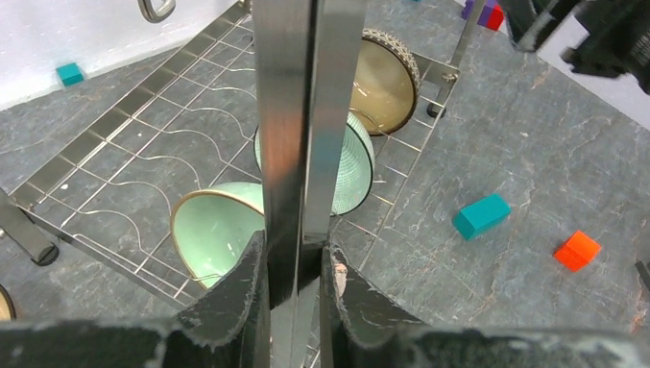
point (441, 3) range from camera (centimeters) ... 68.5
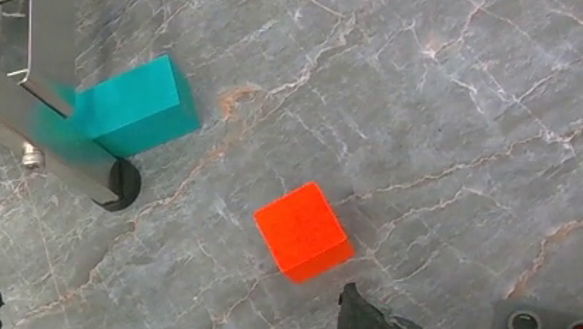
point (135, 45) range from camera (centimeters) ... 29.0
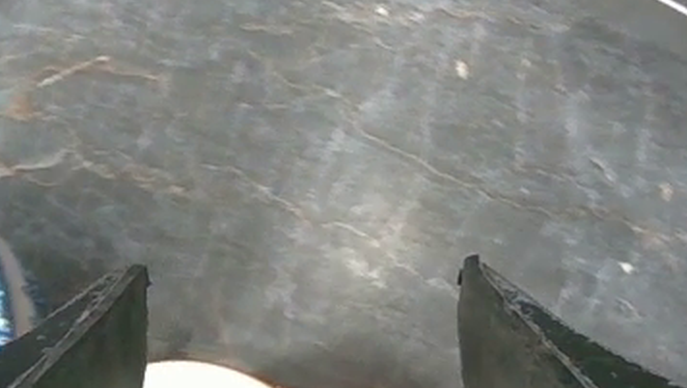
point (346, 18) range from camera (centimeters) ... 28.8
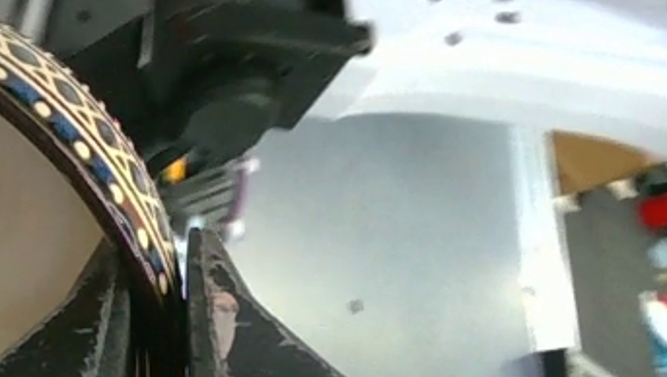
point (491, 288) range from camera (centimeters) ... 70.2
